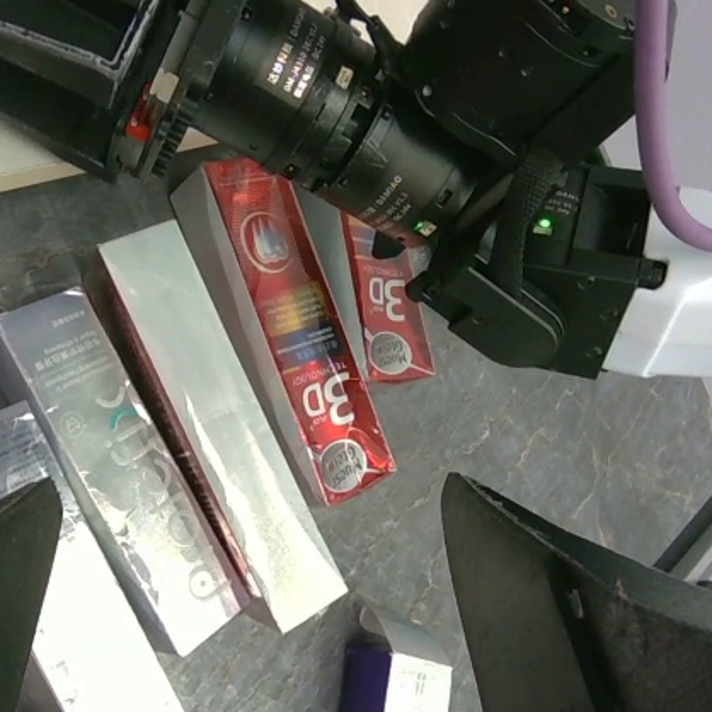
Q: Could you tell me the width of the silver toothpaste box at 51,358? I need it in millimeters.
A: 46 mm.
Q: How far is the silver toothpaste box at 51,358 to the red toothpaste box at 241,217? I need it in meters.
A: 0.136 m.
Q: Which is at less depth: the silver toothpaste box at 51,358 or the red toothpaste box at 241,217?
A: The silver toothpaste box.
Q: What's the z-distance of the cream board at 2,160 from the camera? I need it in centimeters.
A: 26.7 cm.
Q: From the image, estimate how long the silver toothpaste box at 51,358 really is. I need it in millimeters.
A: 168 mm.
